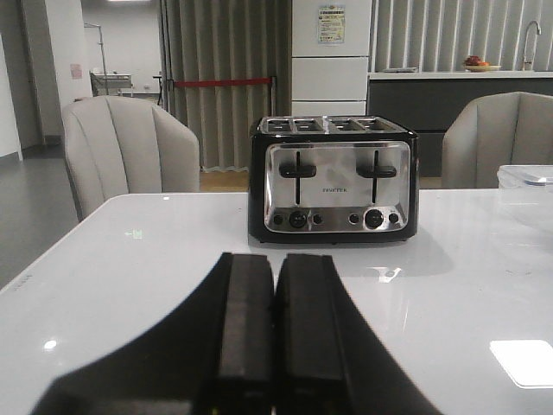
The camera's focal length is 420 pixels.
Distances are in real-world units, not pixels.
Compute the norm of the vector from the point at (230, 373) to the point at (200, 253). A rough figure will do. I'd say 23 in.
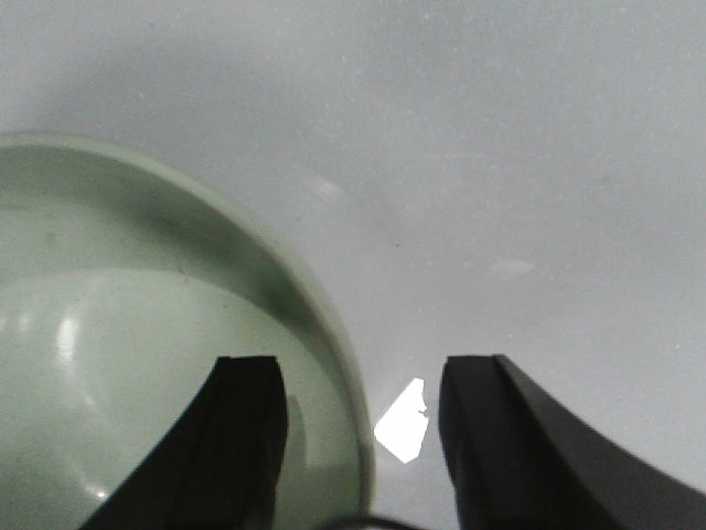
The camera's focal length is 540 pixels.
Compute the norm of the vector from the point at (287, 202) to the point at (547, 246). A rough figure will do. I'd say 3 in.
